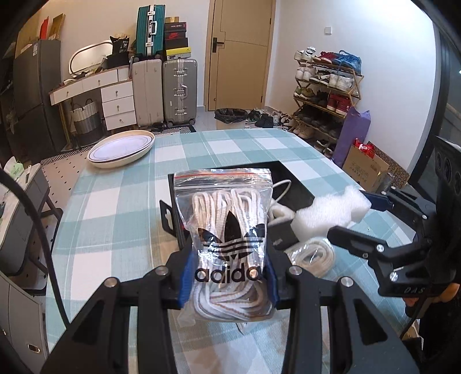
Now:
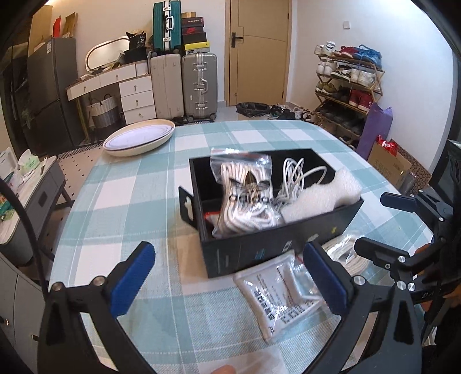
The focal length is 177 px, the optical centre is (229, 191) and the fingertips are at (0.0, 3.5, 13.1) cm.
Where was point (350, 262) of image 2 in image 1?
[315, 262]
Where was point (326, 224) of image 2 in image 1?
[287, 231]
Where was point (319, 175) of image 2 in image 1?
[284, 188]
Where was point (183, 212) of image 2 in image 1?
[164, 222]
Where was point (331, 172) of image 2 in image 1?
[296, 184]
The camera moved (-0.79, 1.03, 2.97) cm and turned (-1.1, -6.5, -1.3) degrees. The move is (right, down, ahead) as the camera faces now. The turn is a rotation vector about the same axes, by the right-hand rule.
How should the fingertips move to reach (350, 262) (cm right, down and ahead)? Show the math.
In image 1: (315, 262)
Lens distortion: too large to triangulate
Depth ≈ 15.7 cm
Right of the camera ≈ 13.8 cm
Down from the camera ≈ 8.1 cm
From the fingertips = (right, down, depth) - fingertips = (13.8, 8.1, 15.7) - (0.0, 3.5, 13.1) = (13.8, 4.6, 2.6) cm
Would closing now pinch that exact spot? no
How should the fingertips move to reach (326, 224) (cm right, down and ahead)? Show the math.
In image 1: (287, 231)
Lens distortion: too large to triangulate
Depth ≈ 15.6 cm
Right of the camera ≈ 9.6 cm
Down from the camera ≈ 3.3 cm
From the fingertips = (right, down, depth) - fingertips = (9.6, 3.3, 15.6) - (0.0, 3.5, 13.1) = (9.6, -0.2, 2.5) cm
Would closing now pinch that exact spot? no
